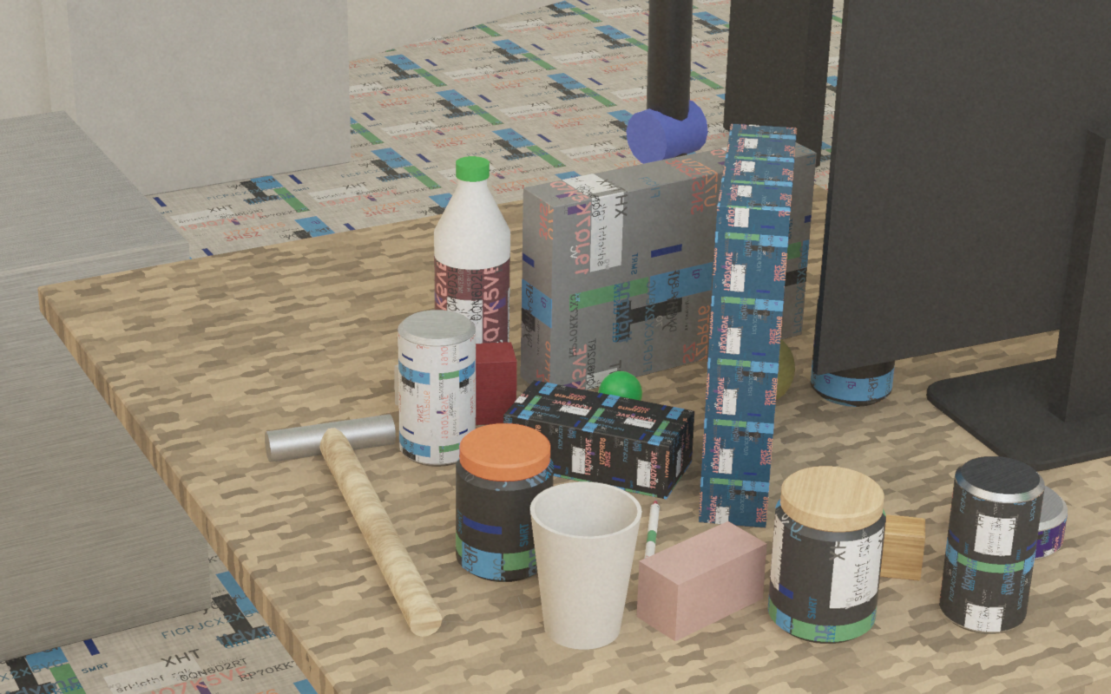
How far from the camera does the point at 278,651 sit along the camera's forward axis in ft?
9.300

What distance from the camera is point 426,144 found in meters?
4.649

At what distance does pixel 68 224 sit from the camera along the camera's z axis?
2715mm

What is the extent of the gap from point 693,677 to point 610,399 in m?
0.347

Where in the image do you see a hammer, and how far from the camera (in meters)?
(364, 503), 1.664 meters

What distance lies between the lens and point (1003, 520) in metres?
1.507

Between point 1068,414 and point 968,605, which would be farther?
point 1068,414

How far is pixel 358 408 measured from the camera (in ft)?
6.120

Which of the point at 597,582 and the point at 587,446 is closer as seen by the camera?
the point at 597,582

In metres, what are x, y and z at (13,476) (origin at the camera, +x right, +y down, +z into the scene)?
(-0.710, 0.170, 2.691)

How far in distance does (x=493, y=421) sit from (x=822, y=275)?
0.333m

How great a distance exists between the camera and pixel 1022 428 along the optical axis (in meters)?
1.834

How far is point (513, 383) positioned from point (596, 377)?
0.110 meters

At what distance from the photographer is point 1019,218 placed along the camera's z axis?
176.1 cm

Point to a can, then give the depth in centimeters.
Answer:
[436,385], 173.2 centimeters

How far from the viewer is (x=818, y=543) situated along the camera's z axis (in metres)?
1.497

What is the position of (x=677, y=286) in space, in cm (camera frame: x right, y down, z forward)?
(11.4, -5.6, 191.5)

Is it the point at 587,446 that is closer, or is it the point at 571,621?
the point at 571,621

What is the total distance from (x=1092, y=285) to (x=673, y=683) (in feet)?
1.873
